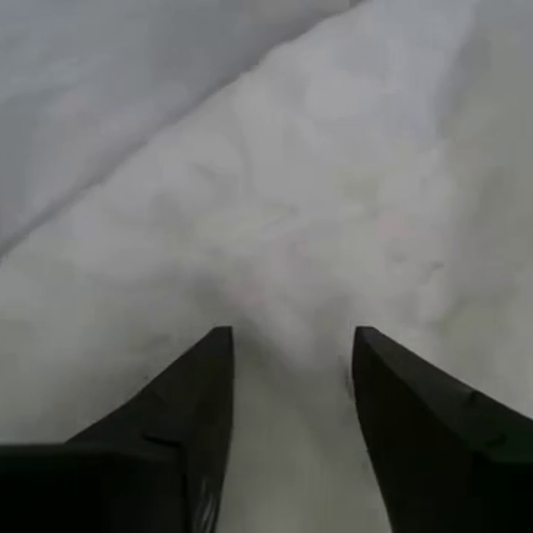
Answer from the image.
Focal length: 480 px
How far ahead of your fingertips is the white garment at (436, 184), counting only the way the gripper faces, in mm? 46
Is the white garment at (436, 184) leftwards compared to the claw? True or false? false
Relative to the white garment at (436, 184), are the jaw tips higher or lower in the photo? lower
